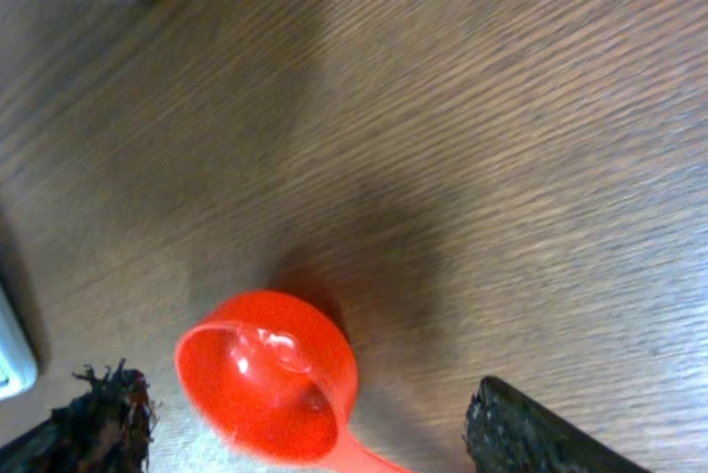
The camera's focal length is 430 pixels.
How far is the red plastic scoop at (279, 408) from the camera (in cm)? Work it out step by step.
True span ≈ 5.2 cm
Opposite edges: (224, 437), (356, 370)
Span in the image = √((356 - 224)² + (437 - 370)²) = 148 px
Depth = focal length × true span / span in the image = 430 × 5.2 / 148 = 15.1 cm
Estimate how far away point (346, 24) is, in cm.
13.0
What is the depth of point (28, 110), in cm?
20.5
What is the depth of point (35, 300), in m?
0.231
